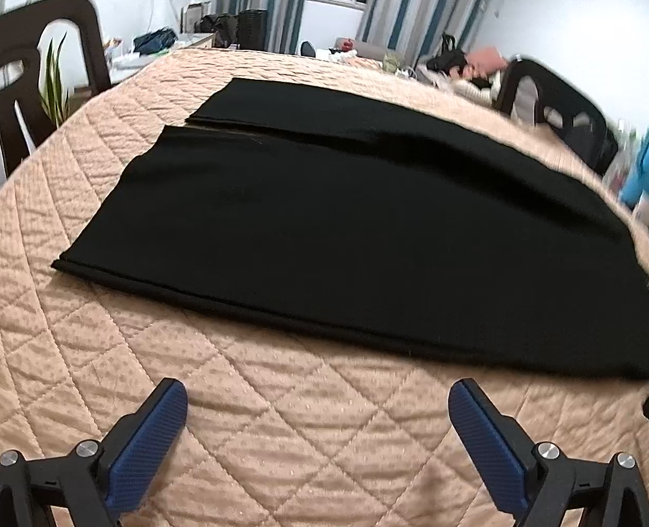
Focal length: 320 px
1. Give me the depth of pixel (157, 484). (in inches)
3.2 in.
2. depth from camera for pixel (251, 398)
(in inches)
4.4 in.
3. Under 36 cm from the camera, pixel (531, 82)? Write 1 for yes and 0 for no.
0
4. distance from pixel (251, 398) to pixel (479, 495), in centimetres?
10.6 cm.
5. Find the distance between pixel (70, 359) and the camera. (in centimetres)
10.0 cm.
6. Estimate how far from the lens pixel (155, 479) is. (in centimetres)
8.1 cm.
